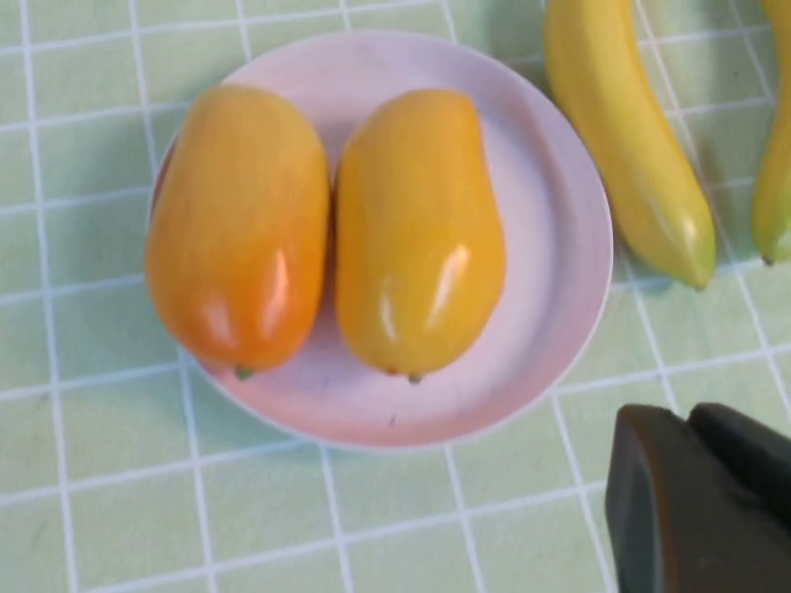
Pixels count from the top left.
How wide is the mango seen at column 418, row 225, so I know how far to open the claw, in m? About 0.061 m across.
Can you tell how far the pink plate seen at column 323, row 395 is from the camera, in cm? Looks like 29.5 cm.
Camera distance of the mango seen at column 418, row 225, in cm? About 25.6 cm.
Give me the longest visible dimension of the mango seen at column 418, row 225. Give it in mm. Looks like 110 mm.
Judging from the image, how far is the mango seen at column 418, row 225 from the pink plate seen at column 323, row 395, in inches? About 3.3 in, straight-line.
